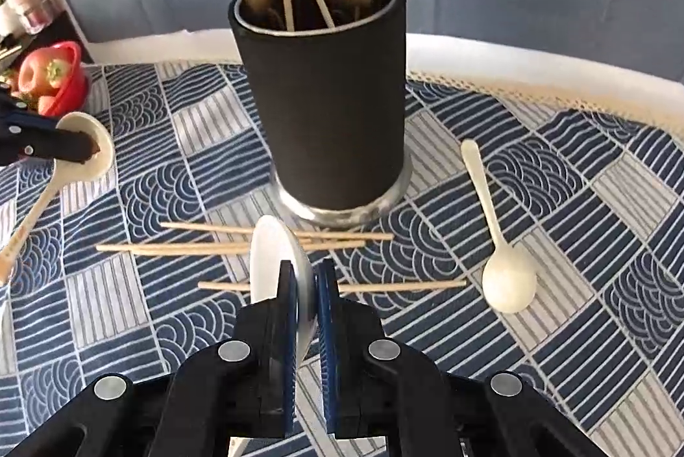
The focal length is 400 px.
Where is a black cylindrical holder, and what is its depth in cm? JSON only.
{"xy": [326, 88], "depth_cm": 21.4}
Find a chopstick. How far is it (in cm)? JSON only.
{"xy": [178, 227], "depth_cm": 32.6}
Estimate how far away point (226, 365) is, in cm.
7.4
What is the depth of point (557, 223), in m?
0.266
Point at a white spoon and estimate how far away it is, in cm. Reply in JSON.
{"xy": [510, 276], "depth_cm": 23.7}
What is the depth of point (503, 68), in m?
0.391
